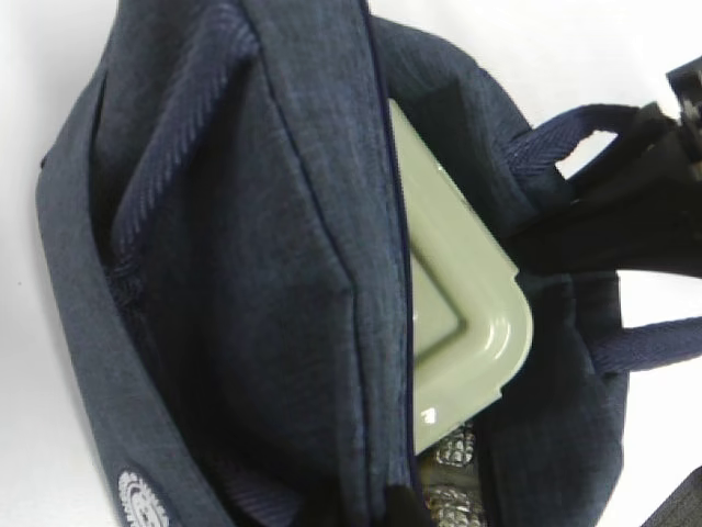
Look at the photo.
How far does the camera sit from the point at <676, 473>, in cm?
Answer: 41.3
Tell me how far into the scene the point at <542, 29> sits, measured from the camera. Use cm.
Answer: 45.3
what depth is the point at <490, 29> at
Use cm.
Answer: 42.9
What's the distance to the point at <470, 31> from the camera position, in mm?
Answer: 421
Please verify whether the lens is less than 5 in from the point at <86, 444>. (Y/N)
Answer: N
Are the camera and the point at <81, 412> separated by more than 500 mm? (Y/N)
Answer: N
